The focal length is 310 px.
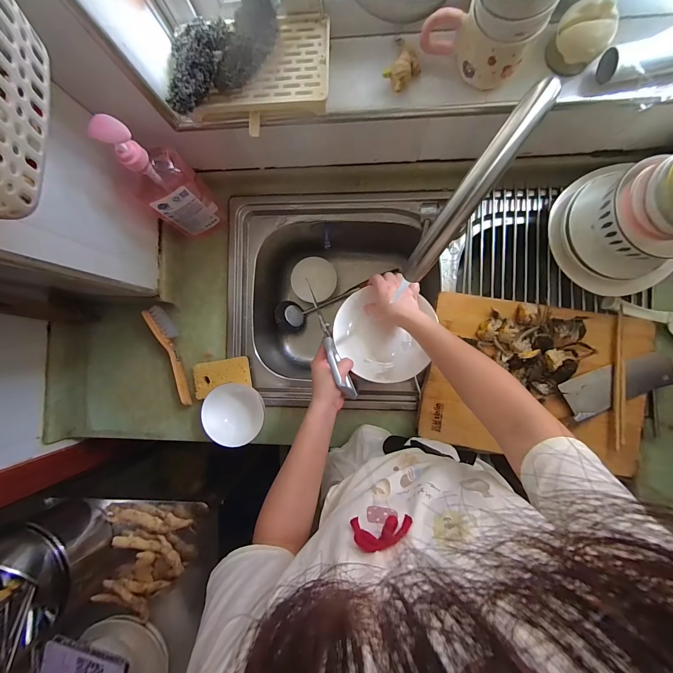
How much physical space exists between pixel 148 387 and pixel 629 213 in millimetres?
921

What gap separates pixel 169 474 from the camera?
1146mm

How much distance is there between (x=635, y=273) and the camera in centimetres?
50.7

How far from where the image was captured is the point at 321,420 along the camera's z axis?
0.471 meters

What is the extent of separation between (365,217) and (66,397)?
2.424 feet

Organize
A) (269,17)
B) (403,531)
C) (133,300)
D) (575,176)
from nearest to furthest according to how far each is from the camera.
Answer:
(403,531)
(269,17)
(575,176)
(133,300)

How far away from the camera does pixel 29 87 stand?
270mm

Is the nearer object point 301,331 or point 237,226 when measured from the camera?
point 237,226

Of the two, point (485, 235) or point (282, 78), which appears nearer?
point (282, 78)

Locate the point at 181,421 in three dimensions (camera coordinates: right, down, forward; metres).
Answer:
(-0.325, 0.178, 0.651)

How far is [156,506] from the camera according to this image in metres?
0.669

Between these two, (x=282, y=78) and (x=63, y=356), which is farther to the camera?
(x=63, y=356)

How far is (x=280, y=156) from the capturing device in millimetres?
585

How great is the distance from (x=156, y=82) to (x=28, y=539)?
80.7 centimetres

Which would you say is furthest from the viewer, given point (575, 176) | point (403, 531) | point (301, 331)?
point (301, 331)

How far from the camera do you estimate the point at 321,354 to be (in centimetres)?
51.0

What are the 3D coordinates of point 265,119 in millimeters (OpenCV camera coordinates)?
(-105, -324, 464)

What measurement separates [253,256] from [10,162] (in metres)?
0.414

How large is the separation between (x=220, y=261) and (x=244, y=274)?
59 mm

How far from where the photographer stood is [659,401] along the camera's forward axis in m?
0.563

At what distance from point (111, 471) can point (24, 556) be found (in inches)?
15.05

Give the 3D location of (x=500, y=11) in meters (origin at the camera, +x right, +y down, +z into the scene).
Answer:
(0.184, -0.364, 0.348)

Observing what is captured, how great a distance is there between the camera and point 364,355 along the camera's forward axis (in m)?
0.555
